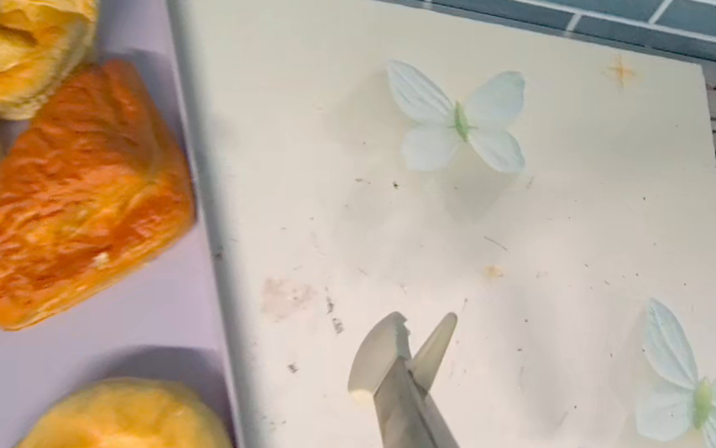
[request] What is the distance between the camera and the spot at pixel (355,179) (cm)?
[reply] It's 39.2 cm away.
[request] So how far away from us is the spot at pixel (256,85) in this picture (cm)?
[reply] Close to 40.4 cm.
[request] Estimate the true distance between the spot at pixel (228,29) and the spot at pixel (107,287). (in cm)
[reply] Somewhere around 17.3 cm.
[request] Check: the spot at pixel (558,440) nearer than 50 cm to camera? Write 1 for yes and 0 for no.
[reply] 1
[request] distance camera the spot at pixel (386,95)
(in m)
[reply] 0.410 m.
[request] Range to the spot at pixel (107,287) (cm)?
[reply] Approximately 36.0 cm.
